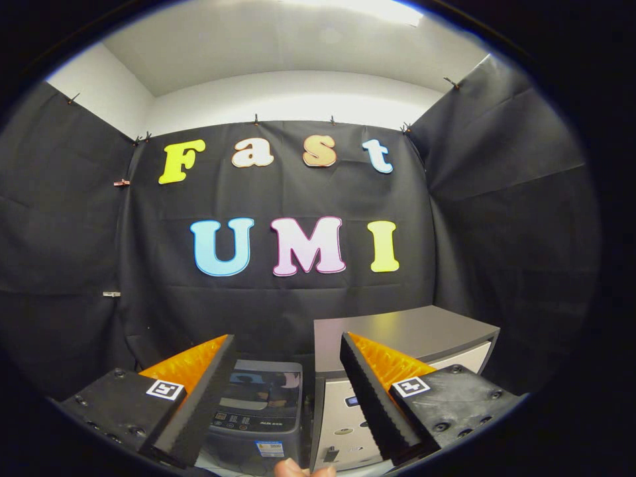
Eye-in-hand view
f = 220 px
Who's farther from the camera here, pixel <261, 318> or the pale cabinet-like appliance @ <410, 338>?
pixel <261, 318>

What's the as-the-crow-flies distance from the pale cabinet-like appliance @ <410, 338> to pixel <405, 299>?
736 mm

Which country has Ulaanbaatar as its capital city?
Mongolia

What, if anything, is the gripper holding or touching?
The gripper does not appear to be holding or touching anything.

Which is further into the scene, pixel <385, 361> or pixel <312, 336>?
pixel <312, 336>

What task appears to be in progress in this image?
Unclear; possibly a gripper demonstration or setup

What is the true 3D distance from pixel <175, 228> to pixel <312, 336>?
948 mm

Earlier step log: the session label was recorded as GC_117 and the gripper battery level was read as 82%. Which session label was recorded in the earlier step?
GC_117

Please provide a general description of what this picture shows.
A fisheye view shows an open two-jawed gripper in front of a dark boxy appliance and a grey-topped cabinet, with colourful letters spelling "Fast UMI" on a black curtain behind them.

